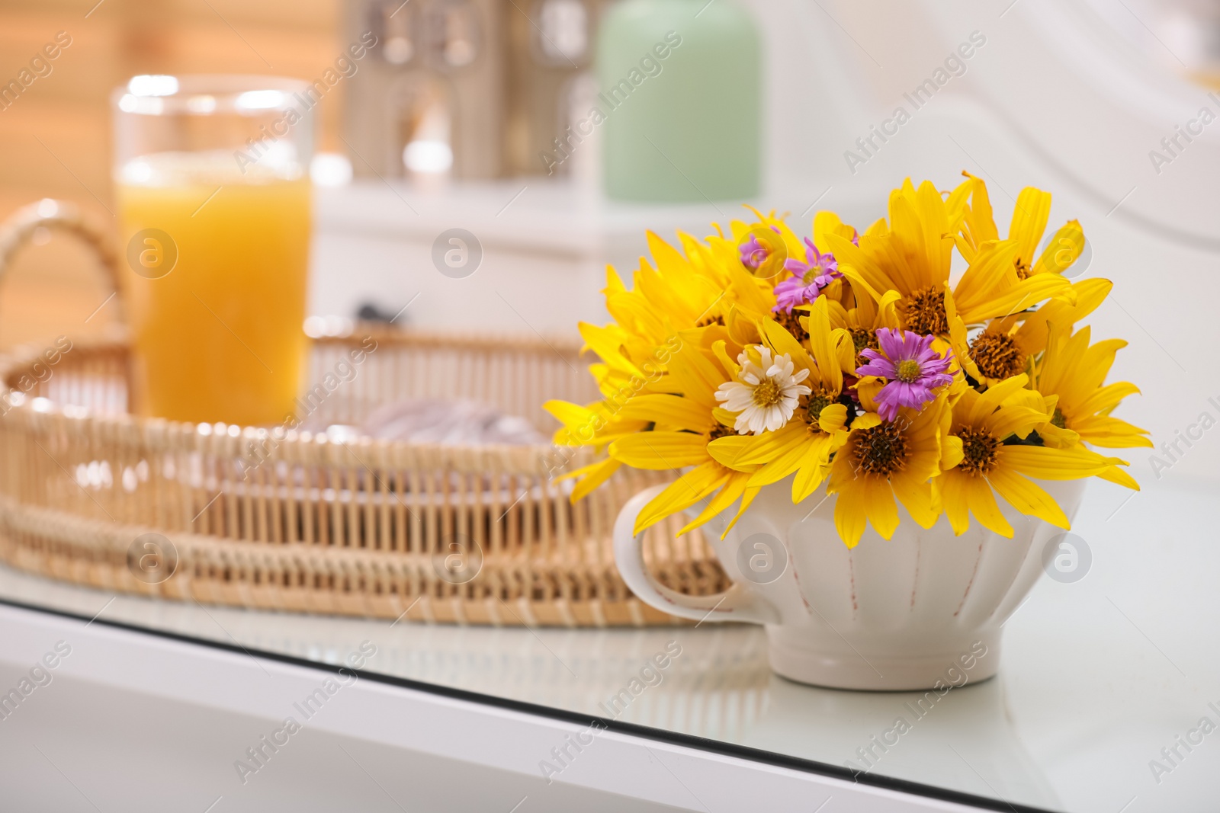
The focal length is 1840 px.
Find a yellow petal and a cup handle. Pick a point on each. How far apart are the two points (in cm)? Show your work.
Yellow petal: at (1054, 462), depth ~ 51.1 cm
Cup handle: at (672, 599), depth ~ 56.1 cm
Difference in the image plane ~ 11.3 cm
Depth difference = 56.1 - 51.1 = 5.0 cm
Straight-line distance = sqrt(difference in the image plane**2 + depth difference**2) = sqrt(11.3**2 + 5.0**2) = 12.4 cm
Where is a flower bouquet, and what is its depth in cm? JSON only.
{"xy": [859, 388], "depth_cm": 51.2}
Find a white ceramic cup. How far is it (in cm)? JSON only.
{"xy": [859, 587], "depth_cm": 53.4}
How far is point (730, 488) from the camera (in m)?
0.524
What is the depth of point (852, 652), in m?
0.548
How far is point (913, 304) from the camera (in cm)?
52.5
